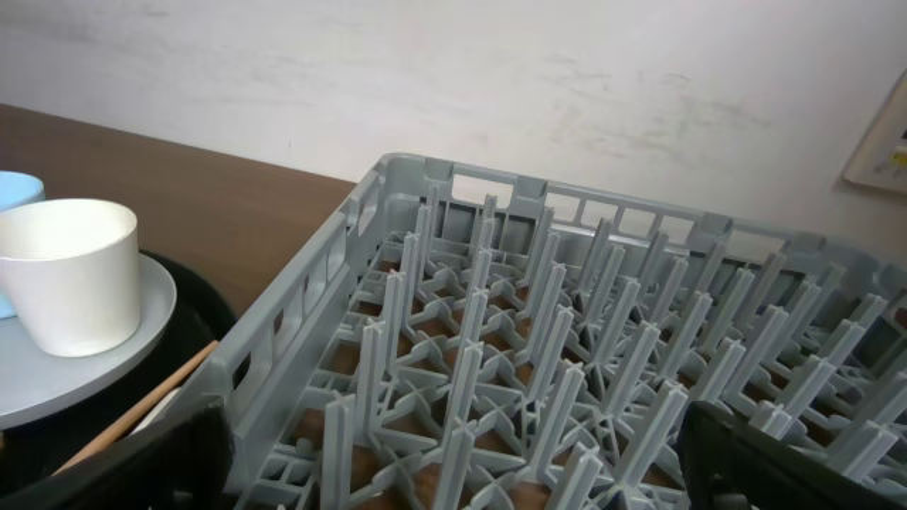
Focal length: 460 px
Relative to the end effector, the wooden chopstick falls on the left.
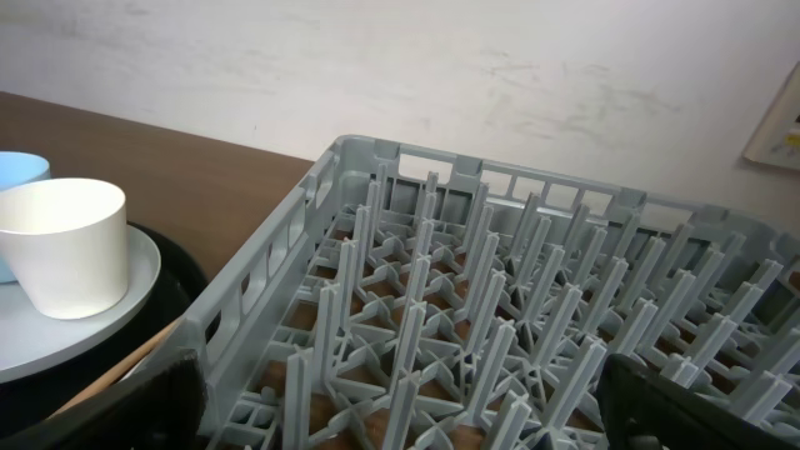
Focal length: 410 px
Relative to the end effector, the plate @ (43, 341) falls on the left.
